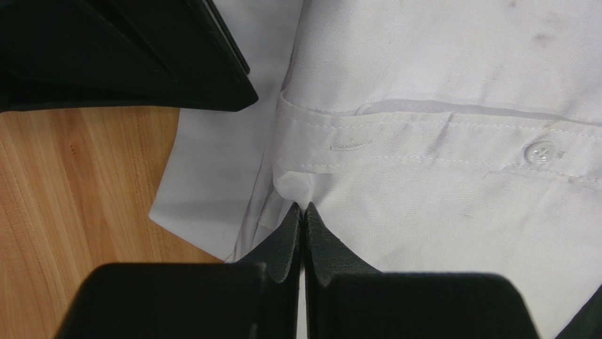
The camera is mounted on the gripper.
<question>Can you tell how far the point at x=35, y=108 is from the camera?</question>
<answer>8.7 cm</answer>
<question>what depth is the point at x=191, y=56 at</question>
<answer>10.1 cm</answer>
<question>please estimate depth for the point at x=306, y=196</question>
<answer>15.7 cm</answer>
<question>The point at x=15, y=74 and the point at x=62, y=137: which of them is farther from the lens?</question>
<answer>the point at x=62, y=137</answer>
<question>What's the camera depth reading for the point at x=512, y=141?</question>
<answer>16.3 cm</answer>
